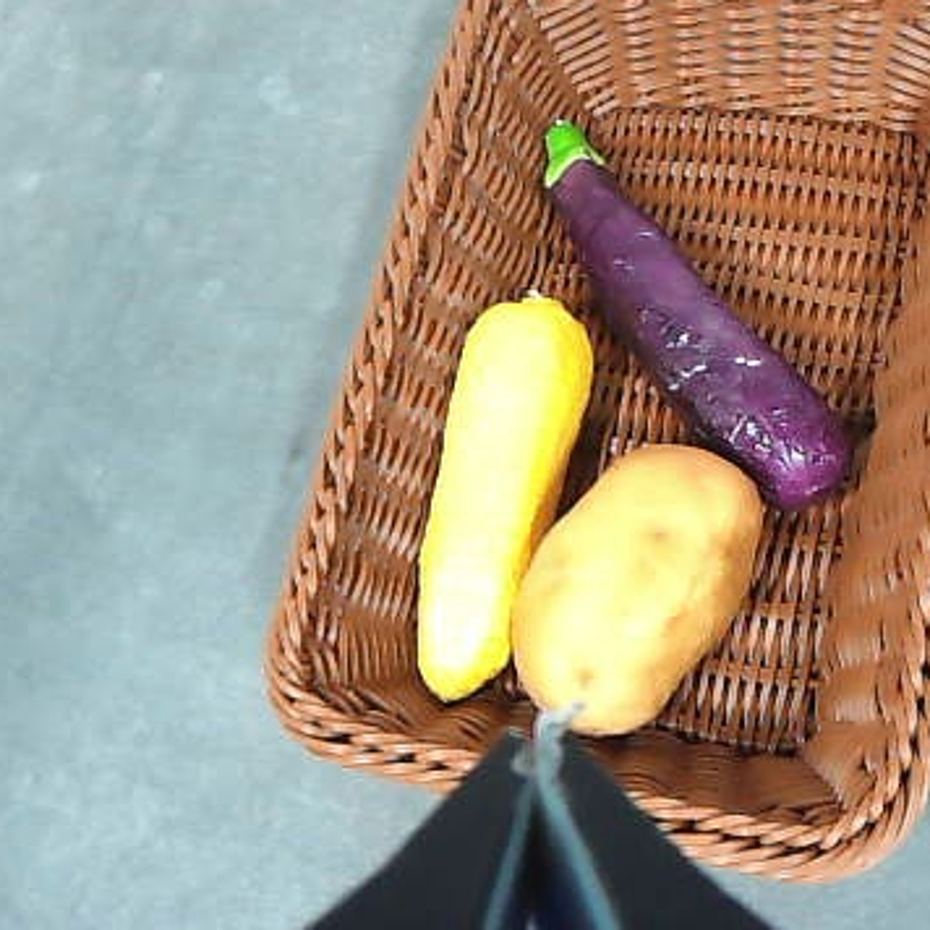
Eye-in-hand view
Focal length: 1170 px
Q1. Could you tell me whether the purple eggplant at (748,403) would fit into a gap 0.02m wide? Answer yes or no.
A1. No.

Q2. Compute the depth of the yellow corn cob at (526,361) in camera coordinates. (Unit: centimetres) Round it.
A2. 37cm.

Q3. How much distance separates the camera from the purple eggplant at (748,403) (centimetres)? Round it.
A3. 35cm.

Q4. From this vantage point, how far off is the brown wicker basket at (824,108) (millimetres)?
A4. 421mm.

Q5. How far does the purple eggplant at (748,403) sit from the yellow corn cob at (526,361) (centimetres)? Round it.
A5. 7cm.

